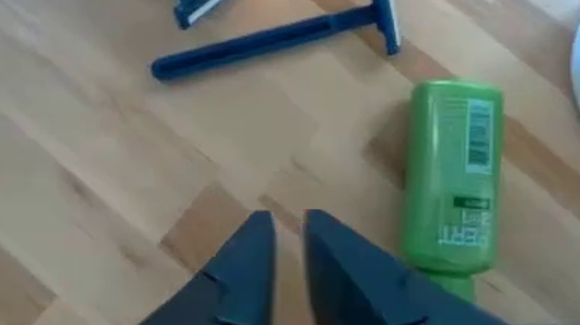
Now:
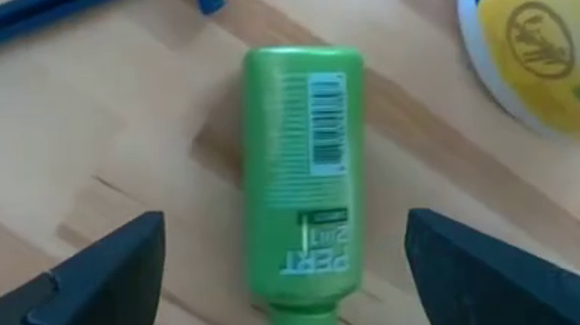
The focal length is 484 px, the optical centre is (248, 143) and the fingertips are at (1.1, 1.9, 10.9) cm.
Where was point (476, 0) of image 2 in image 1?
out of view
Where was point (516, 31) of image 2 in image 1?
out of view
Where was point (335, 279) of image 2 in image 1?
[478, 252]
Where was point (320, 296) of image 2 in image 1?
[466, 264]
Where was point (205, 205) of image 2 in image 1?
[369, 193]
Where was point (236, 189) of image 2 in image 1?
[393, 184]
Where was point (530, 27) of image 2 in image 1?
out of view
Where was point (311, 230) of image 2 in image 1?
[463, 212]
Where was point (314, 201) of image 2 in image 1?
[466, 190]
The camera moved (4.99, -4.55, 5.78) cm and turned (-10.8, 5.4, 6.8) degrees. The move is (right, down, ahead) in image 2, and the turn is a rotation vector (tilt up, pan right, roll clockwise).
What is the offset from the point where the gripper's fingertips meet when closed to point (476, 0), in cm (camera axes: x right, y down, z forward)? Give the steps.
Same point in image 1: out of view, so can't triangulate
Estimated depth ≈ 16.0 cm
Right of the camera = (x - centre x) * depth / focal length = (476 - 248) * 16.0 / 484 = 7.5 cm
Down from the camera = (y - centre y) * depth / focal length = (0 - 143) * 16.0 / 484 = -4.7 cm
From the fingertips = (right, down, depth) - fingertips = (7.5, -4.7, 16.0) - (1.1, 1.9, 10.9) = (6.4, -6.6, 5.1) cm
Would the fingertips close on that exact spot? no
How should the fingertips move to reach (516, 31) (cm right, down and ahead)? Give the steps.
Same point in image 1: out of view, so can't triangulate
Estimated depth ≈ 14.6 cm
Right of the camera = (x - centre x) * depth / focal length = (516 - 248) * 14.6 / 484 = 8.1 cm
Down from the camera = (y - centre y) * depth / focal length = (31 - 143) * 14.6 / 484 = -3.4 cm
From the fingertips = (right, down, depth) - fingertips = (8.1, -3.4, 14.6) - (1.1, 1.9, 10.9) = (7.0, -5.3, 3.7) cm
Would the fingertips close on that exact spot? no
